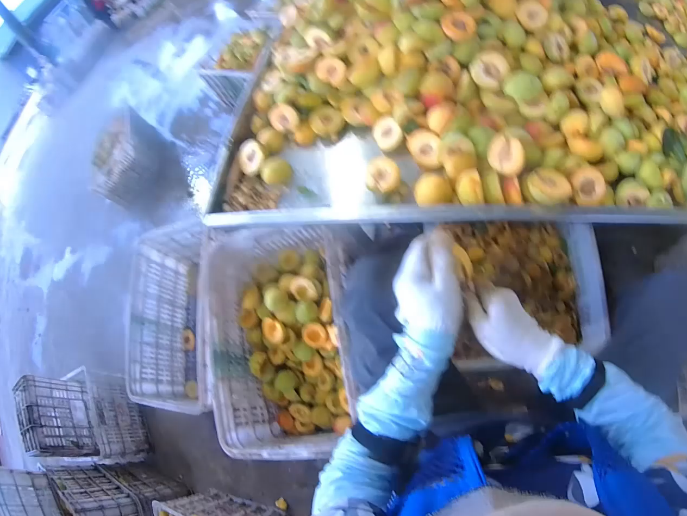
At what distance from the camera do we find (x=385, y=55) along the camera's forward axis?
0.53 m

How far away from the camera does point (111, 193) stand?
1.39m

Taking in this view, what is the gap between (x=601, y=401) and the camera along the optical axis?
256 millimetres

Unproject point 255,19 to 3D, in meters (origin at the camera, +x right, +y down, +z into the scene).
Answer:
(-0.475, -1.108, 1.259)

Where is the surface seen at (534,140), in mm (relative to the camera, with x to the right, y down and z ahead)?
(300, -190, 447)

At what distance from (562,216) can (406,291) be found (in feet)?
0.91

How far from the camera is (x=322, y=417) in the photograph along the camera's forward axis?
804 millimetres

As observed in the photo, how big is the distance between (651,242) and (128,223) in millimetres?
2043

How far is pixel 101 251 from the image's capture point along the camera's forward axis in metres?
1.37

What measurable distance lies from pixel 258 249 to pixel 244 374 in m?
0.33

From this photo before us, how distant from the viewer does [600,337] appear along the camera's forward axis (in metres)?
0.47

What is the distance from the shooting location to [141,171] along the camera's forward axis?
4.549 ft

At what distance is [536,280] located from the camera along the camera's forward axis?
615mm

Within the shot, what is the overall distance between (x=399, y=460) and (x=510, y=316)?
0.689ft

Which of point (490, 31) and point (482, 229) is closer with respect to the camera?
point (490, 31)

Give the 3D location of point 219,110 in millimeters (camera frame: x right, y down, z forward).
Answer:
(-627, -690, 1431)

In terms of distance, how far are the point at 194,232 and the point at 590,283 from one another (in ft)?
3.31

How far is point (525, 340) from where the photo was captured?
30.8 centimetres

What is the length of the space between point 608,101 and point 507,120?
18.9cm
